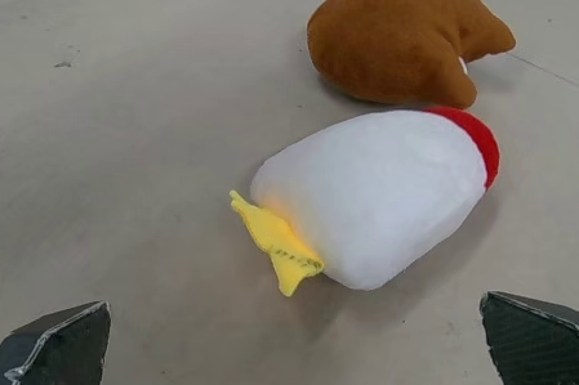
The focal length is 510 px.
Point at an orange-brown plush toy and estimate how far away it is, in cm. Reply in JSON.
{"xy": [393, 37], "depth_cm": 23.7}
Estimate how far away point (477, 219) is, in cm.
19.8
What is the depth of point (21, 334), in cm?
7.7
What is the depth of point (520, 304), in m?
0.088
